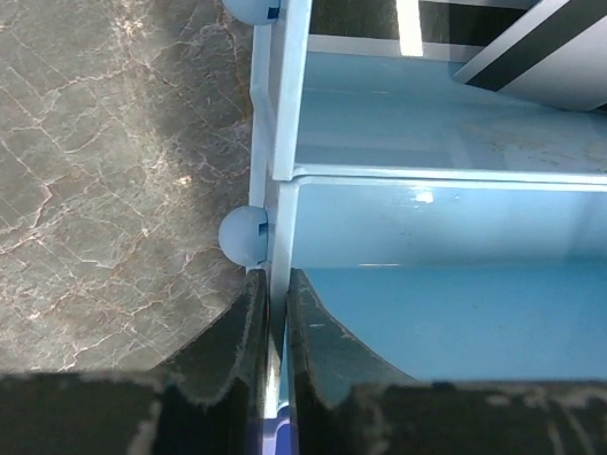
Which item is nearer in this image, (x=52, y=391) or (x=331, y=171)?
(x=52, y=391)

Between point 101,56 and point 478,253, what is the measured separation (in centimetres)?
16.4

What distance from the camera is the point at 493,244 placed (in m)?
0.211

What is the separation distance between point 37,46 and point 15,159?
0.134ft

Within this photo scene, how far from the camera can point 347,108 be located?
5.97 inches

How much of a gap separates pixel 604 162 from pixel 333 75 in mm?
85

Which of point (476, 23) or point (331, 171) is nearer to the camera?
point (331, 171)

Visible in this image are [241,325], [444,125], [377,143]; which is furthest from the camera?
[444,125]

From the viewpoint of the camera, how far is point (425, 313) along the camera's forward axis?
0.190 metres

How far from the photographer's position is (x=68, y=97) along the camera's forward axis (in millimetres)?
162

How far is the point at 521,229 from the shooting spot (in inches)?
8.26

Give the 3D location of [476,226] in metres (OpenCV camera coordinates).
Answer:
(0.070, 0.000, 0.206)

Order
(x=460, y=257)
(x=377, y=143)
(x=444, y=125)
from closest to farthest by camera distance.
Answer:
1. (x=377, y=143)
2. (x=444, y=125)
3. (x=460, y=257)

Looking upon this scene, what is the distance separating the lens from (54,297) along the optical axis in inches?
7.85

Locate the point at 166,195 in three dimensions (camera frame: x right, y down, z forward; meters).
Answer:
(-0.052, -0.012, 0.186)

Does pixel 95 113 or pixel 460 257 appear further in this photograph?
pixel 460 257

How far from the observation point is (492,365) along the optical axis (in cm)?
17.3

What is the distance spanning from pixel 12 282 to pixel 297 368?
0.160 meters

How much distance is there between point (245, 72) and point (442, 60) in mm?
68

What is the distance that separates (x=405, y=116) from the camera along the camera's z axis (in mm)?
151

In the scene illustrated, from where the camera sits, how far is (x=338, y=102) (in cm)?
15.6

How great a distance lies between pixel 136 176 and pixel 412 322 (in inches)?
4.52

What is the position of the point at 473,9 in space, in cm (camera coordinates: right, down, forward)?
(5.7, -7.3, 16.7)
